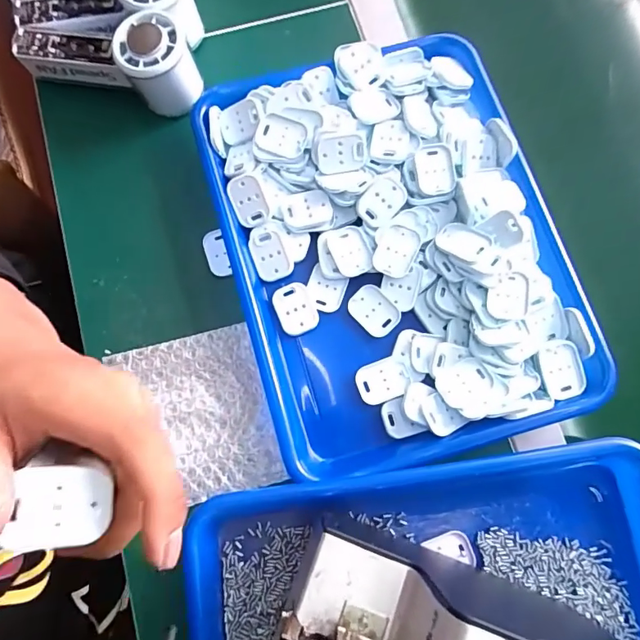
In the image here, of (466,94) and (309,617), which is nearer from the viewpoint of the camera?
(309,617)

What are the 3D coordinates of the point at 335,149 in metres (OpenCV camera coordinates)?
(0.012, -0.133, 0.365)

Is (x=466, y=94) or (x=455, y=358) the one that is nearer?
(x=455, y=358)

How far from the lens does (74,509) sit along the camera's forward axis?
183mm

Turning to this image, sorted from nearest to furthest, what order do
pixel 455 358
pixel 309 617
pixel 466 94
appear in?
1. pixel 309 617
2. pixel 455 358
3. pixel 466 94

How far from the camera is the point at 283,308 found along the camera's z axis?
1.218ft

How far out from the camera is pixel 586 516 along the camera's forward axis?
1.111 ft

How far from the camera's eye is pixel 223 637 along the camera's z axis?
0.320 metres

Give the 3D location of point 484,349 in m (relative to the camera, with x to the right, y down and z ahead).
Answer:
(0.123, 0.022, 0.350)

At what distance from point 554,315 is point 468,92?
0.199 metres

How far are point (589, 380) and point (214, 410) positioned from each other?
28.0 cm

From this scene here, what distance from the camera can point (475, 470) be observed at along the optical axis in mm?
325

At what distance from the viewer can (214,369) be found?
14.45 inches

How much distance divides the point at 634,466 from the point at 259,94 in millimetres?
398

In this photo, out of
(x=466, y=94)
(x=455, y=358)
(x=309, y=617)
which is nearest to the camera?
(x=309, y=617)

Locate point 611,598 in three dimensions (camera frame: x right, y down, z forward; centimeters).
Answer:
(20.3, 19.4, 32.7)

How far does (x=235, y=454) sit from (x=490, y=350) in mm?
205

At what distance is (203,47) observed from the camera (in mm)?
445

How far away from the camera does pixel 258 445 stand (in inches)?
13.86

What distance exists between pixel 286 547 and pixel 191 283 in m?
0.217

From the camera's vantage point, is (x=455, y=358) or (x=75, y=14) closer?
(x=455, y=358)

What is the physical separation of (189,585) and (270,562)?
0.056 metres

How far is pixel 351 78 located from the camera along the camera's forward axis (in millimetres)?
393
